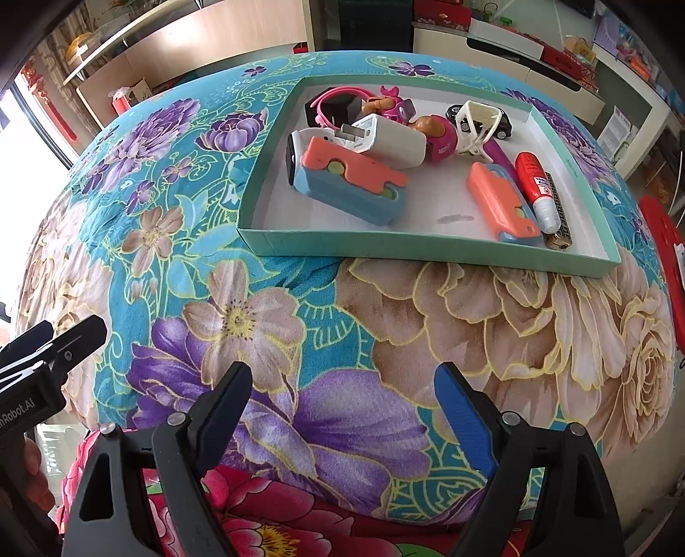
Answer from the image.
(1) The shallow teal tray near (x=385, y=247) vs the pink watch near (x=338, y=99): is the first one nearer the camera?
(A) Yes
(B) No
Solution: A
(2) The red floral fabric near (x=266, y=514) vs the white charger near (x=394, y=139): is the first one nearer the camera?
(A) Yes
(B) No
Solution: A
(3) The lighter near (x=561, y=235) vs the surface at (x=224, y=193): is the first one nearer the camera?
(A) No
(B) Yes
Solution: B
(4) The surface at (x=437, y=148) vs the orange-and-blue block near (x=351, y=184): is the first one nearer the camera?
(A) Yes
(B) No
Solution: B
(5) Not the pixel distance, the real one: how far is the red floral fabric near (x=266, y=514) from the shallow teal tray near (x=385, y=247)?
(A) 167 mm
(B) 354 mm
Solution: A
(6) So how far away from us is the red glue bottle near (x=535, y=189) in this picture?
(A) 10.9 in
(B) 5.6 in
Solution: B
